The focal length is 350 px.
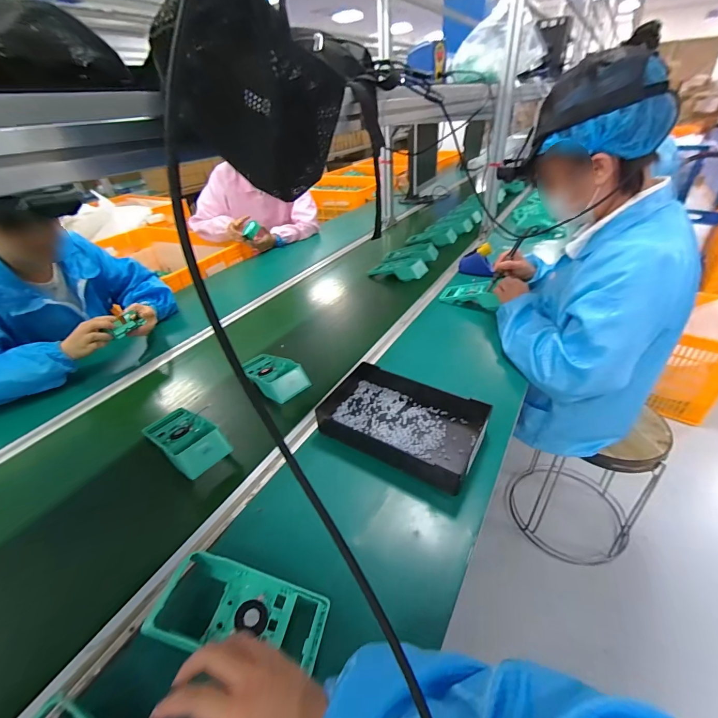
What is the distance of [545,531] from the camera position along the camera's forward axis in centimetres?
117.8

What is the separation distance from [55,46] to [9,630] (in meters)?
0.891

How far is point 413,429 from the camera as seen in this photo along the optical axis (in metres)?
0.612

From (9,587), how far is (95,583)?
0.212m

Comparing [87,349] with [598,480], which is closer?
[87,349]

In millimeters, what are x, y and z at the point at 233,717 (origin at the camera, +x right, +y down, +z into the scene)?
(-86, 245, 243)

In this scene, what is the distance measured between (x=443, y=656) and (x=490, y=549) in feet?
3.490

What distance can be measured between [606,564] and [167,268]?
2.086 m

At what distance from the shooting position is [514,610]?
3.774 ft

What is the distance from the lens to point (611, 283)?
0.610 metres

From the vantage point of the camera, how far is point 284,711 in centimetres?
25.2

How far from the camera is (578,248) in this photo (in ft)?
2.365

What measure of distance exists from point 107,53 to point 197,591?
0.623 meters

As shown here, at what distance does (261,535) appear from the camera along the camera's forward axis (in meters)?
0.467

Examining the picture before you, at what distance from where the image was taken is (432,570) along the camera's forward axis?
43.3 cm

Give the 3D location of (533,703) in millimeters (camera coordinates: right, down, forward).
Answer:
(127, 253, 261)

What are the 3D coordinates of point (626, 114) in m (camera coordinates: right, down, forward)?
(0.437, -0.400, 0.582)

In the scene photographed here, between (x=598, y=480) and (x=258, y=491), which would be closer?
(x=258, y=491)

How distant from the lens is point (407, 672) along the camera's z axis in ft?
0.614

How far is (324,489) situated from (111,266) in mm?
973

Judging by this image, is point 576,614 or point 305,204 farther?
point 305,204

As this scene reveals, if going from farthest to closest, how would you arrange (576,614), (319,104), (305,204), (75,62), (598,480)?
(305,204) > (598,480) > (576,614) > (75,62) > (319,104)

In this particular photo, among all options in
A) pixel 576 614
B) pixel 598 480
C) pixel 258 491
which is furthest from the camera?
pixel 598 480
